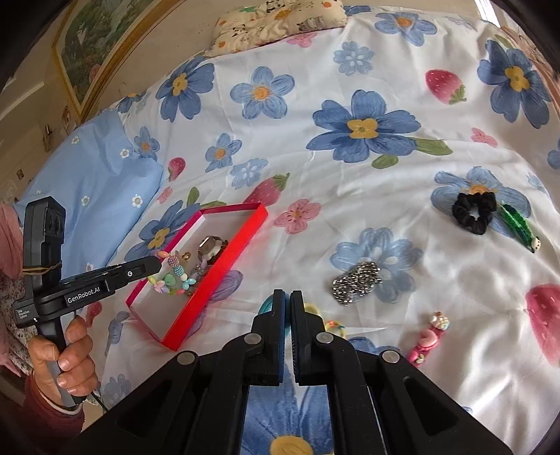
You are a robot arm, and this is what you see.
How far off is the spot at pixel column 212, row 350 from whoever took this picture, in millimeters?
Its depth is about 218 mm.
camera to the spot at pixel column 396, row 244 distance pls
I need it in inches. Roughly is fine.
I'd say 9 in.
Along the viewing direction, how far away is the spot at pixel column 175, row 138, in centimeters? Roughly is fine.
Close to 65 cm.
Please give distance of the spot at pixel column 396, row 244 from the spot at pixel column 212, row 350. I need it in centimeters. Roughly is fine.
I'd say 25 cm.
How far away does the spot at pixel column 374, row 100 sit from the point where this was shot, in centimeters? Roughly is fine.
That's 43 cm.
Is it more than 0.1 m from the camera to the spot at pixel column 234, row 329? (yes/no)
yes
